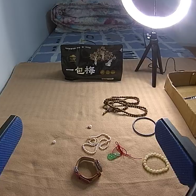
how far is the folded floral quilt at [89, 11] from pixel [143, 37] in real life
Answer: 0.482 meters.
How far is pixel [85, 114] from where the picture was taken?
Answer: 0.486 meters.
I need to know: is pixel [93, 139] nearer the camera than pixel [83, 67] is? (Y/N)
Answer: Y.
